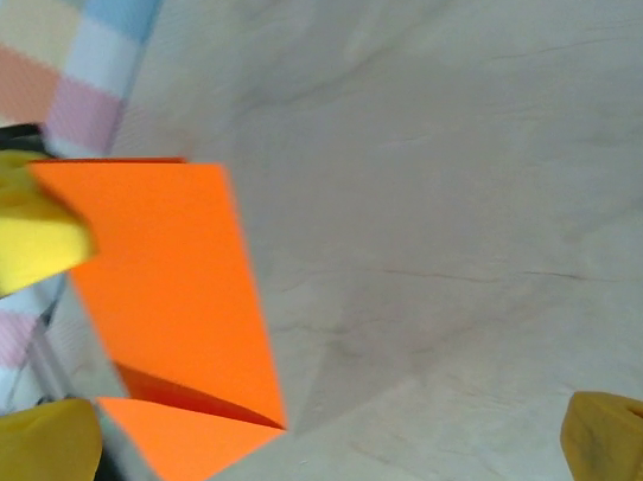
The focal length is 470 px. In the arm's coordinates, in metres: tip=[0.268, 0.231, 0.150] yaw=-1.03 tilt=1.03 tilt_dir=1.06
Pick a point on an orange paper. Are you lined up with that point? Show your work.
Orange paper: pixel (167, 292)
Spot straight below the gripper: (546, 426)
Error right in the image ≈ -0.078 m
Error up in the image ≈ 0.045 m
Image right, in the arm's axes = (cos(yaw), sin(yaw)) = (cos(-1.03), sin(-1.03)) = (0.515, -0.857)
Image up, in the arm's axes = (-sin(yaw), cos(yaw)) = (0.857, 0.515)
Move = error right · image right + error up · image up = -0.078 · (0.515, -0.857) + 0.045 · (0.857, 0.515) = (-0.002, 0.090) m
Target = tip + move = (0.268, 0.231) + (-0.002, 0.090) = (0.266, 0.321) m
Distance to move = √((-0.002)² + 0.090²) = 0.090 m
Lined up (within 0.02 m)? 0.090 ≥ 0.02, so no
